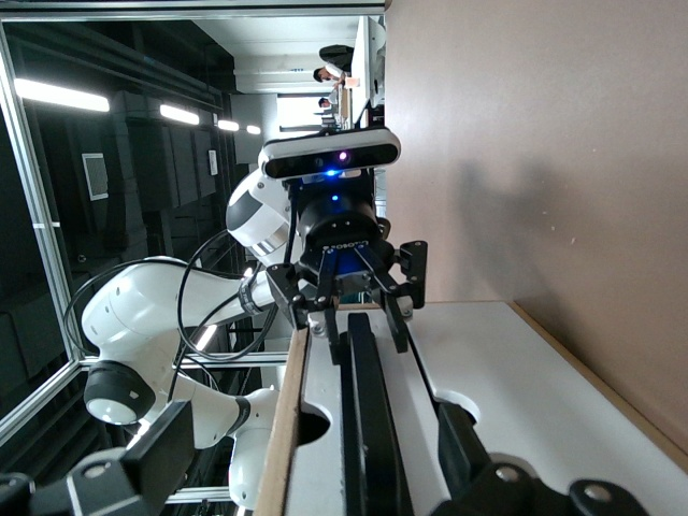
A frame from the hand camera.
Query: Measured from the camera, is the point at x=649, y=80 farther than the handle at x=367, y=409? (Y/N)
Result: Y
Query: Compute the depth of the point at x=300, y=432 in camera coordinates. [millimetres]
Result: around 221 mm
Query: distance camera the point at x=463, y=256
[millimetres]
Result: around 562 mm
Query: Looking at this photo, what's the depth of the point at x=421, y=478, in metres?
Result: around 0.176 m
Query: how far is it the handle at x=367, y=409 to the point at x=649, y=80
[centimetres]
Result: around 22.6 cm
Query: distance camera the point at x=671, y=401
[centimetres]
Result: around 21.3 cm
